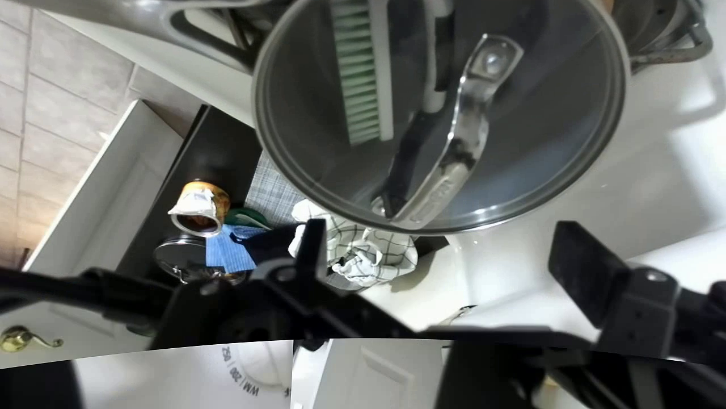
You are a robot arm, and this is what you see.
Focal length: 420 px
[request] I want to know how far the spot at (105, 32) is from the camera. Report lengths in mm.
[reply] 315 mm
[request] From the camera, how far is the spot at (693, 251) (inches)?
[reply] 10.4 in
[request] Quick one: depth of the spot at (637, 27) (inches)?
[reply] 11.6 in
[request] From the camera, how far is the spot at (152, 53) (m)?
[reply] 0.328 m
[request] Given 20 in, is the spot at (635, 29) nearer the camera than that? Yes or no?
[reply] Yes
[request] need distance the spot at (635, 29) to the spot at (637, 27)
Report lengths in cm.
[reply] 0.2 cm
